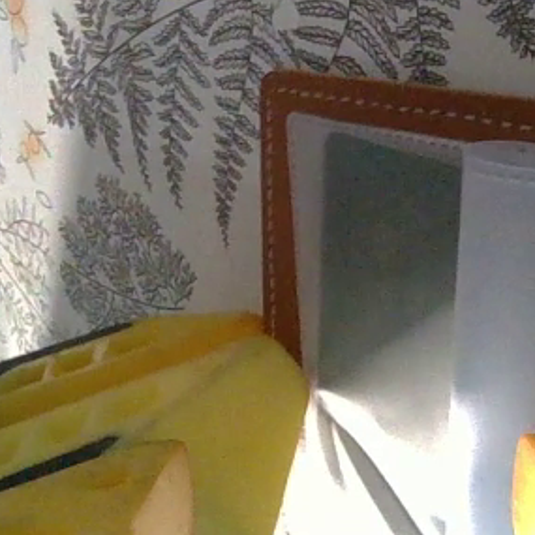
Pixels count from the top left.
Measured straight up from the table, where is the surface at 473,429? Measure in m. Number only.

0.016

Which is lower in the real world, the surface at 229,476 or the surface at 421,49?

surface at 421,49

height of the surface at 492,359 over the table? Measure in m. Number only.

0.015

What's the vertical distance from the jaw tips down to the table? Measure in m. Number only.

0.034

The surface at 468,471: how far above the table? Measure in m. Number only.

0.016

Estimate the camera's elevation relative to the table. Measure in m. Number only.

0.091

